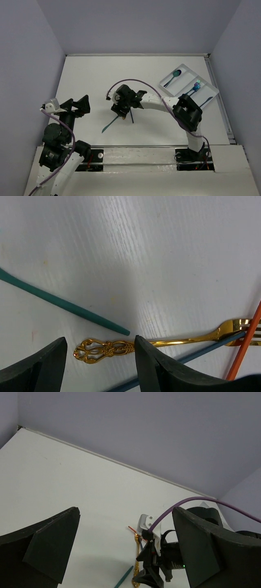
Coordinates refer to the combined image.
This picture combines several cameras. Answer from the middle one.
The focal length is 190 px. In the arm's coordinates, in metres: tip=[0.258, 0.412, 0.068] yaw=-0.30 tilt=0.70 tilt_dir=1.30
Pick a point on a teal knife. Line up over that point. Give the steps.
Teal knife: pixel (37, 291)
Where the gripper would land: (102, 328)
Gap right in the picture ≈ -0.058 m
Gap up in the picture ≈ 0.035 m
Picture right, in the arm's axes = (cos(yaw), sin(yaw)) = (cos(-0.30), sin(-0.30)) = (0.955, -0.296)
Picture up, in the arm's axes = (-sin(yaw), cos(yaw)) = (0.296, 0.955)
Move = gap right × picture right + gap up × picture up = -0.058 × (0.955, -0.296) + 0.035 × (0.296, 0.955) = (-0.045, 0.051) m
Goal = tip + move = (0.258, 0.412) + (-0.045, 0.051) = (0.213, 0.463) m
Distance to move = √((-0.045)² + 0.051²) = 0.068 m
Lined up already (within 0.02 m)? 0.068 ≥ 0.02, so no
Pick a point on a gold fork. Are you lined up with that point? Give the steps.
Gold fork: pixel (170, 342)
Where the gripper would land: (102, 328)
Gap right in the picture ≈ 0.065 m
Gap up in the picture ≈ -0.013 m
Picture right, in the arm's axes = (cos(yaw), sin(yaw)) = (cos(-0.30), sin(-0.30)) = (0.955, -0.296)
Picture up, in the arm's axes = (-sin(yaw), cos(yaw)) = (0.296, 0.955)
Move = gap right × picture right + gap up × picture up = 0.065 × (0.955, -0.296) + (-0.013) × (0.296, 0.955) = (0.058, -0.032) m
Goal = tip + move = (0.258, 0.412) + (0.058, -0.032) = (0.316, 0.380) m
Distance to move = √(0.058² + (-0.032)²) = 0.066 m
Lined up (within 0.02 m)? 0.066 ≥ 0.02, so no
